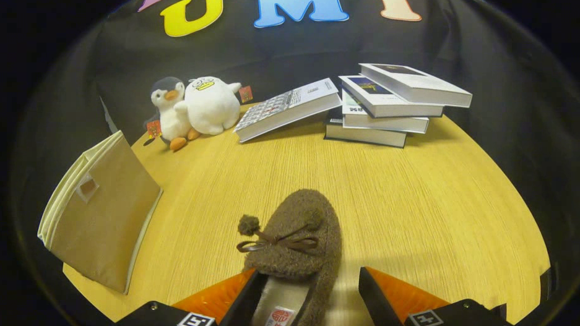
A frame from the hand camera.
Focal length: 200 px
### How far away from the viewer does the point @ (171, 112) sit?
48.4 cm.

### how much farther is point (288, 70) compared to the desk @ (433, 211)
48.9 cm.

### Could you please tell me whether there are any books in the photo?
Yes, there are books.

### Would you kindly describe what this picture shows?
A wide-angle view shows a wooden table holding a brown slipper with a bow, two plush toys, several books and a beige folded container, with a dark cloth and colorful letters behind and orange-and-black gripper fingers in front.

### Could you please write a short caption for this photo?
A gripper reaches toward a brown slipper on a wooden table.

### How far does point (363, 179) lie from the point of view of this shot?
30.9 cm.

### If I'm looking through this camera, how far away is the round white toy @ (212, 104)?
49.1 cm.

